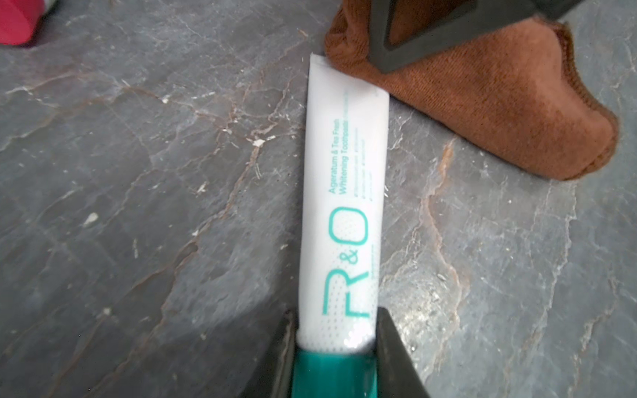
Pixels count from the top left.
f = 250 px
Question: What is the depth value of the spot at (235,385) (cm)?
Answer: approx. 9.5 cm

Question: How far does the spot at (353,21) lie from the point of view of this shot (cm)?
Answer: approx. 11.9 cm

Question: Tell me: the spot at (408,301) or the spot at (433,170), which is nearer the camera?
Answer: the spot at (408,301)

